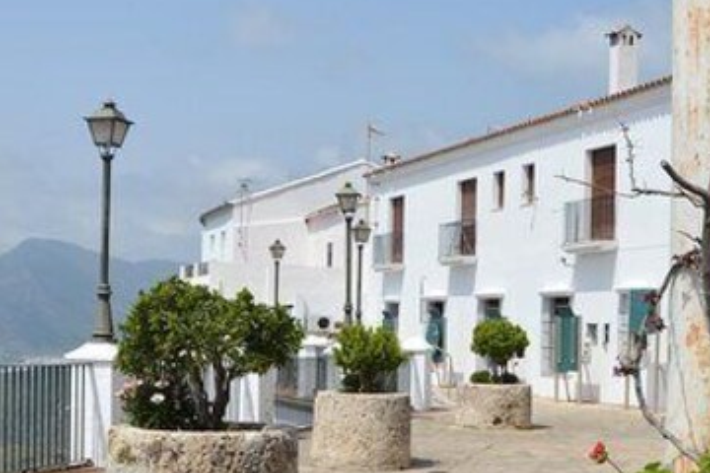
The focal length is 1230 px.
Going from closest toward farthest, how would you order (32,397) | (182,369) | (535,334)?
(182,369)
(32,397)
(535,334)

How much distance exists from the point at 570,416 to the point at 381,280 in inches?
593

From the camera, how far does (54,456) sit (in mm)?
12261

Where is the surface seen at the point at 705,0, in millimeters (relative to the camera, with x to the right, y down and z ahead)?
(898, -601, 3169)

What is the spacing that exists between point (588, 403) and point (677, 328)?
924 inches

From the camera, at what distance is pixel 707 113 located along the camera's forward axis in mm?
3132

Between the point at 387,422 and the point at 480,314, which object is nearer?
the point at 387,422

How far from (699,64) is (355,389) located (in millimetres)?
11189

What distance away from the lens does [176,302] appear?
7987 millimetres

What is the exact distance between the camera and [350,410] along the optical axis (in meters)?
13.1

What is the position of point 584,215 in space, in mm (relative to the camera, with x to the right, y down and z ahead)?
(4995, -444, 26582)

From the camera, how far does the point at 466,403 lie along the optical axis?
18.4 meters

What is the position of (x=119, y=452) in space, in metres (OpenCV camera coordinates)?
(-1.43, 1.31, 7.43)

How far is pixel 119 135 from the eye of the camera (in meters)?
14.4

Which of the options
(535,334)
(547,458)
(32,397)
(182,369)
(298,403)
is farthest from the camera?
(535,334)

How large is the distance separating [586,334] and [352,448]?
14518 mm

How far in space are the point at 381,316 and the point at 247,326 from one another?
28.1 meters

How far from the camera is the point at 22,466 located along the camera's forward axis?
1179 centimetres

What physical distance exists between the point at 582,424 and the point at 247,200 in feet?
99.3

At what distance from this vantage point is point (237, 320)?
7.86 m

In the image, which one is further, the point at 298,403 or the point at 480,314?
the point at 480,314

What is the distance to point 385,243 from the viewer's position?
35398mm

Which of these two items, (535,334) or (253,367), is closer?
(253,367)
